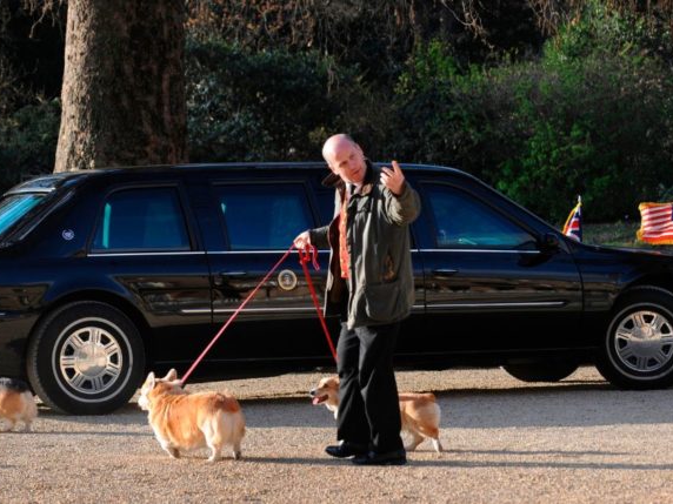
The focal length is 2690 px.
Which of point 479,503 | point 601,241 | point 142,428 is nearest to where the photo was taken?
point 479,503

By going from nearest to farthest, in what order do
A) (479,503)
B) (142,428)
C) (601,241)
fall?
(479,503) < (142,428) < (601,241)

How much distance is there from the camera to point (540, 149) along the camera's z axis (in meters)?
62.4

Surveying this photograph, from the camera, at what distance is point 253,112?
62.5m

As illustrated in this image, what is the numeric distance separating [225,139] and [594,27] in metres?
11.9

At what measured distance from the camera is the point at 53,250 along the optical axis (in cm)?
1813

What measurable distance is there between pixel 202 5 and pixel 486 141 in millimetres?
29124

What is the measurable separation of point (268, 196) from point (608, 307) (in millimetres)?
2790

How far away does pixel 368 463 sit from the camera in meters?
14.4

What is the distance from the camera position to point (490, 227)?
65.0 feet

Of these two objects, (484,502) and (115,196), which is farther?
(115,196)

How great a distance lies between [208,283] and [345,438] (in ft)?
13.0

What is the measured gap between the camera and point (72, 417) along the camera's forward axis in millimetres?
17981

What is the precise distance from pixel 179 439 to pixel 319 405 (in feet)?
15.0

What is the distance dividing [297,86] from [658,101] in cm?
855

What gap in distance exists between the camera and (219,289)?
18.5 metres

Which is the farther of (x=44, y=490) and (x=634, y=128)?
(x=634, y=128)

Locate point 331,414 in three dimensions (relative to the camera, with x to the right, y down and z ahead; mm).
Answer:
(-36, 1109, 18398)

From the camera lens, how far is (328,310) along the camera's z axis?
14.8 meters

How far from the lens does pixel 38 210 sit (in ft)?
60.7

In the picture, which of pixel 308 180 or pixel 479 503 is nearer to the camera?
pixel 479 503

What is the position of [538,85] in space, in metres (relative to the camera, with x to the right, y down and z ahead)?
(4.79, -3.97, 64.06)

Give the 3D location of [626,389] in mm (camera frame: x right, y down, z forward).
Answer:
(2179, 1034, 20271)
